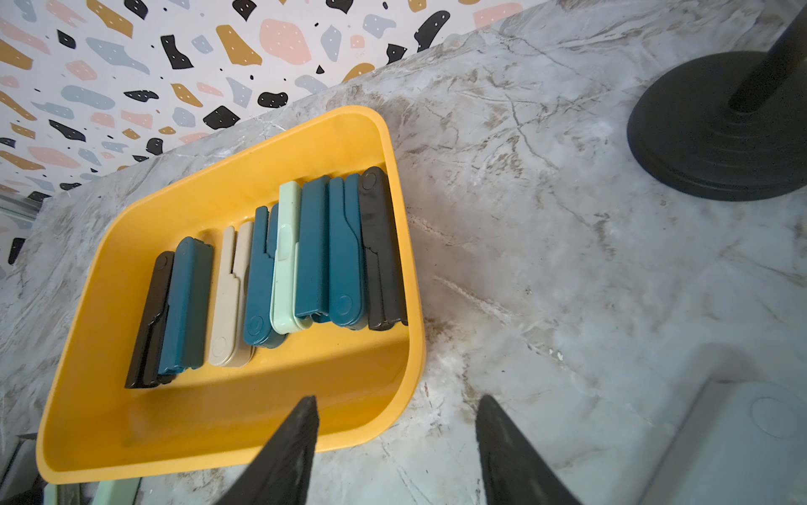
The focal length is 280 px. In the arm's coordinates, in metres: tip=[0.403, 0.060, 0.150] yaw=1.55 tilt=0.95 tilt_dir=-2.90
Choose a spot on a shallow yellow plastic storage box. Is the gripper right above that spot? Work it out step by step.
Shallow yellow plastic storage box: at (197, 423)
Going straight down, the gripper lands at: (461, 403)
Offset right in the image ≈ -0.256 m
Offset up in the image ≈ -0.020 m
Image right, in the arm's axes = (cos(yaw), sin(yaw)) = (cos(1.55), sin(1.55)) = (0.021, 1.000)
Image up, in the arm's axes = (-sin(yaw), cos(yaw)) = (-1.000, 0.021)
Move = offset right × image right + offset up × image up = -0.256 × (0.021, 1.000) + (-0.020) × (-1.000, 0.021) = (0.015, -0.256) m
New position = tip + move = (0.403, 0.060) + (0.015, -0.256) = (0.418, -0.196) m
Distance to move = √(0.015² + (-0.256)²) = 0.256 m
Lined up (within 0.02 m)? 0.256 ≥ 0.02, so no
